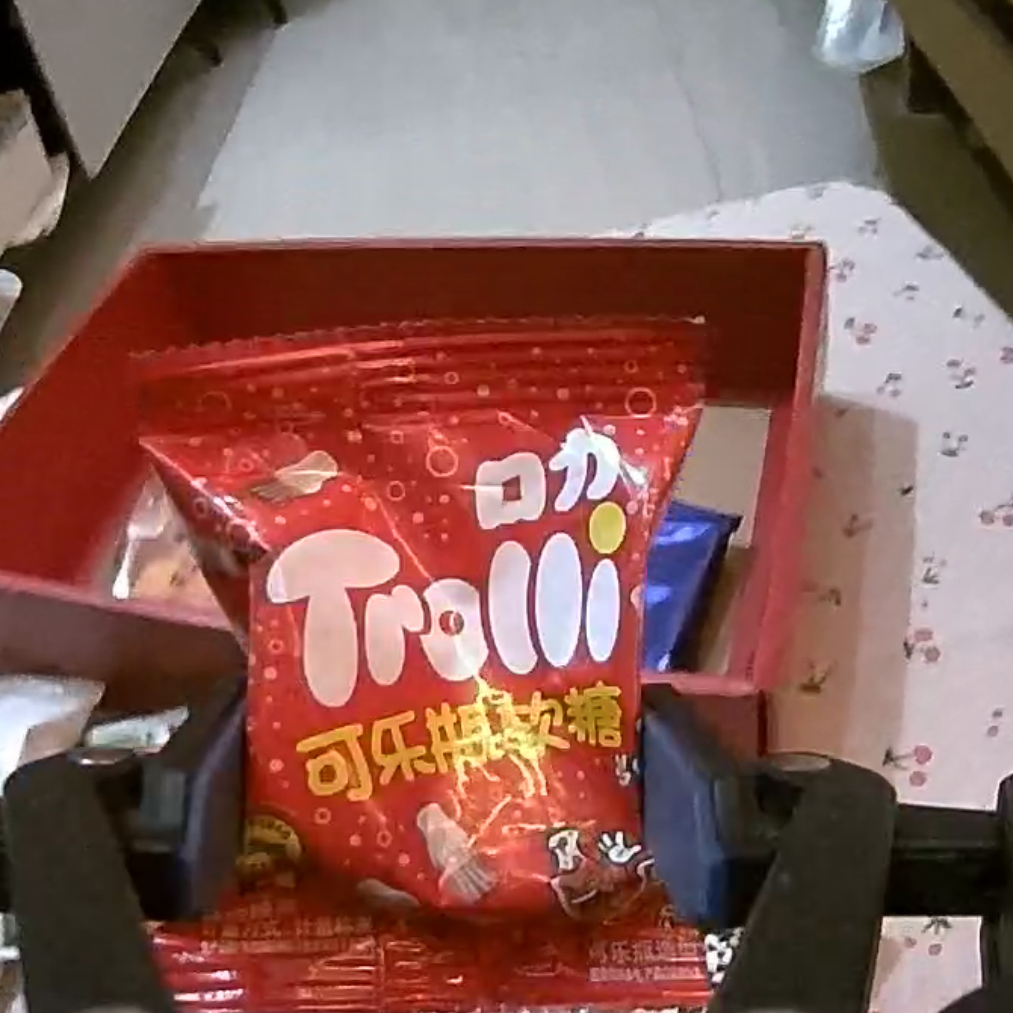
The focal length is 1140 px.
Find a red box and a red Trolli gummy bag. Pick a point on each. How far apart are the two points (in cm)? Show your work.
Red box: pixel (38, 617), depth ≈ 35.0 cm
Red Trolli gummy bag: pixel (416, 514), depth ≈ 14.2 cm
Gap across the image ≈ 13.7 cm
Depth gap = 35.0 - 14.2 = 20.8 cm
Total distance = sqrt(gap across the image^2 + depth gap^2) = sqrt(13.7^2 + 20.8^2) = 24.9 cm
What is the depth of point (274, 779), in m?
0.127
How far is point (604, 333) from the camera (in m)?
0.144
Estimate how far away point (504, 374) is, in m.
0.145
